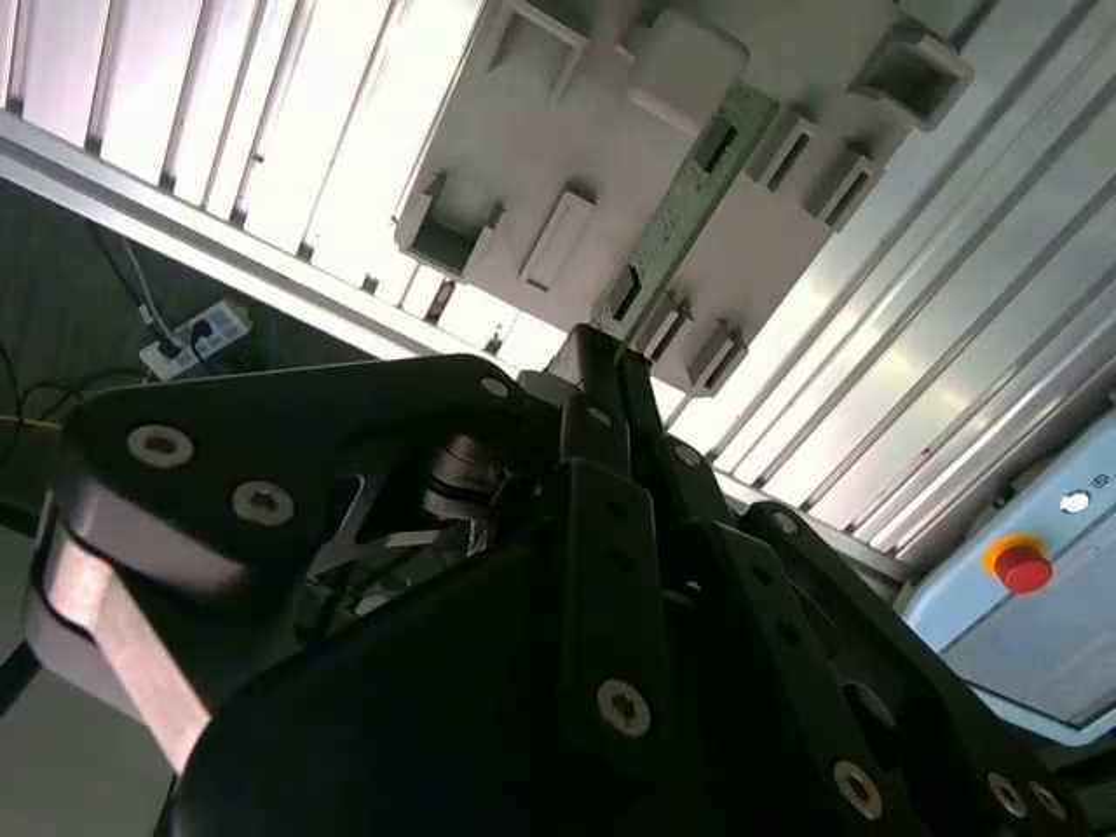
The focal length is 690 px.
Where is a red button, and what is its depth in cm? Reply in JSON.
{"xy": [1024, 571], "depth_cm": 41.8}
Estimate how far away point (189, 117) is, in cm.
35.5
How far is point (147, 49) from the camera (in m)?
0.339
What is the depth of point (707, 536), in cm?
10.0
